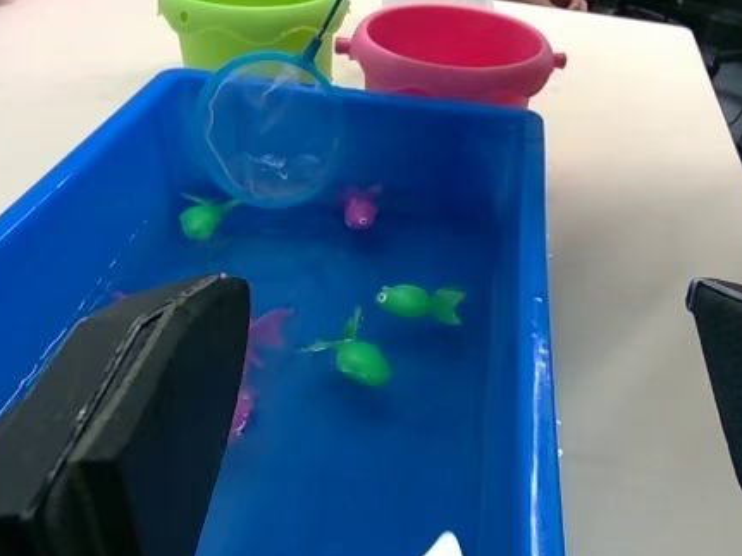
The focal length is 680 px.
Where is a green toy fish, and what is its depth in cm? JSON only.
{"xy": [405, 300], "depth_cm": 27.6}
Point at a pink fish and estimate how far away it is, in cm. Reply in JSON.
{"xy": [358, 200], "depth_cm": 33.3}
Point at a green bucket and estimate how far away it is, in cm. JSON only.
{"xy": [214, 24], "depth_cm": 35.4}
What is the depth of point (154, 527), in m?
0.06
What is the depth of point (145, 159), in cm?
29.6
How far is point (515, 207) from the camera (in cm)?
27.2
